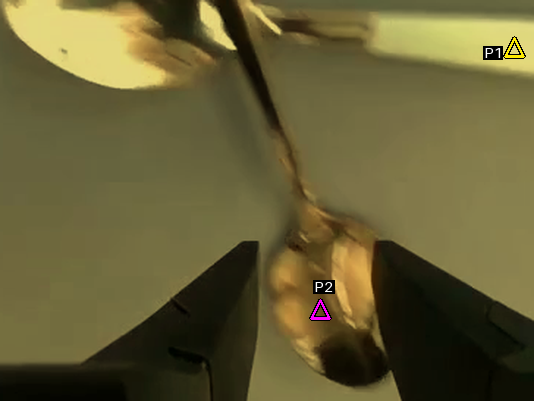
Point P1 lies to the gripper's right.
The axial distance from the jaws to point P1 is 1 inch.
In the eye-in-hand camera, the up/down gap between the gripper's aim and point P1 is 2 inches up.
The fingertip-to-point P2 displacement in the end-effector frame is 0 inches left, 1 inch down and 1 inch forward.
